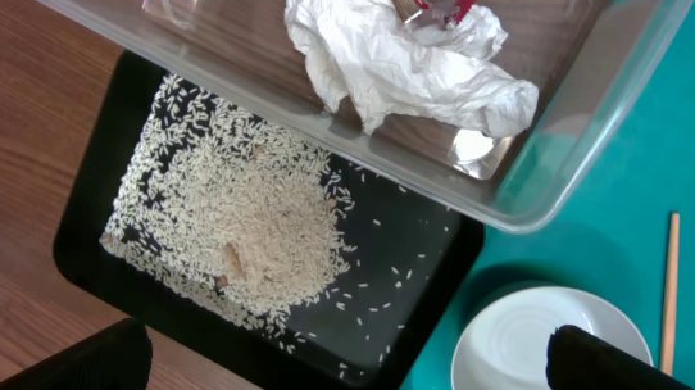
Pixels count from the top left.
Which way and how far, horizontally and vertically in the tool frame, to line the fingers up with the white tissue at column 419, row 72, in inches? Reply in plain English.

To line the gripper up with the white tissue at column 419, row 72 in its own frame, it should move 1.6 in right and 1.2 in up.

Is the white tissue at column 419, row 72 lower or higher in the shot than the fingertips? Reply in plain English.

In the shot, the white tissue at column 419, row 72 appears higher than the fingertips.

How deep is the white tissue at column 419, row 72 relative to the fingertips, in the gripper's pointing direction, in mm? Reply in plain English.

The along-axis distance from the fingertips to the white tissue at column 419, row 72 works out to 177 mm.

